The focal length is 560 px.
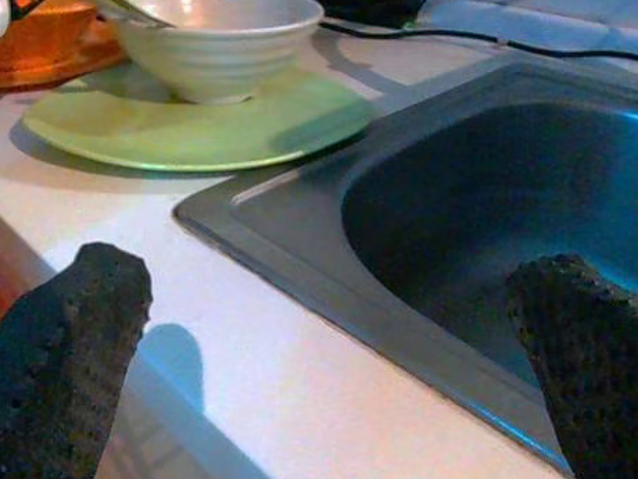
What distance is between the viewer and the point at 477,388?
0.204 metres

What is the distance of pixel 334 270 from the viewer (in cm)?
25.8

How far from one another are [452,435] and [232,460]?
0.074 meters

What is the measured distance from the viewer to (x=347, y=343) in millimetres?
219

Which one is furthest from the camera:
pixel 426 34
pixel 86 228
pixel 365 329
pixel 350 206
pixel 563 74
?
pixel 426 34

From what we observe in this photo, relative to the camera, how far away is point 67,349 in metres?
0.069

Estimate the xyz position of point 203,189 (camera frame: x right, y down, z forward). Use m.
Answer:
(-0.066, -0.028, 0.310)

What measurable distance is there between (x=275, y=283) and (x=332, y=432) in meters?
0.078

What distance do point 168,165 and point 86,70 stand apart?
0.202 m

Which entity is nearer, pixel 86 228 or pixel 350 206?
pixel 86 228

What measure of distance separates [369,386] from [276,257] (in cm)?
8.4

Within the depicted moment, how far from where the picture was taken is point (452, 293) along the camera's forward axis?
49.3cm

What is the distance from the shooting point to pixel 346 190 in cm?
32.8

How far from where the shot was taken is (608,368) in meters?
0.078

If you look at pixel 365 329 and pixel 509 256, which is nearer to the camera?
pixel 365 329

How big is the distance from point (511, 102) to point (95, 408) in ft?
1.493

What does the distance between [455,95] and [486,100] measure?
2.5 centimetres

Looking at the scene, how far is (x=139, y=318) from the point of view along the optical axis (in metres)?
0.095

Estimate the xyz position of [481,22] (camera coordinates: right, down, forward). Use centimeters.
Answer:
(17.7, -23.6, 60.3)

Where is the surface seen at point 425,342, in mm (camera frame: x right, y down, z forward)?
(41, 40, 222)

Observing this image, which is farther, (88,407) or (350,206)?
(350,206)

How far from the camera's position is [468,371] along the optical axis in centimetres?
21.1

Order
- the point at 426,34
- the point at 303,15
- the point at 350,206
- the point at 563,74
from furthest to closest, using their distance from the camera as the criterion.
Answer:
1. the point at 426,34
2. the point at 563,74
3. the point at 303,15
4. the point at 350,206
